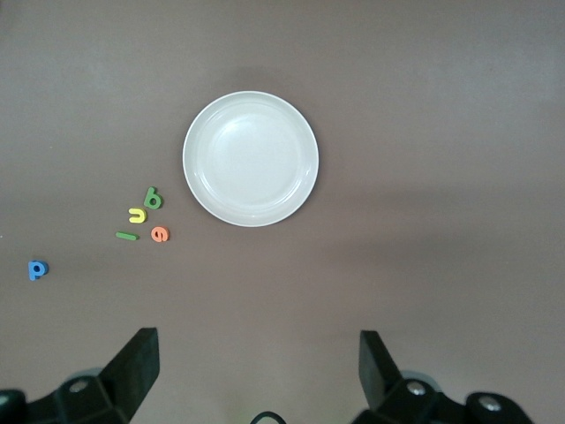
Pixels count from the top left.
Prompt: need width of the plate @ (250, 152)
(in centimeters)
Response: ~19.7 centimeters

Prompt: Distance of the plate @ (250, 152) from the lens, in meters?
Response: ~0.517 meters

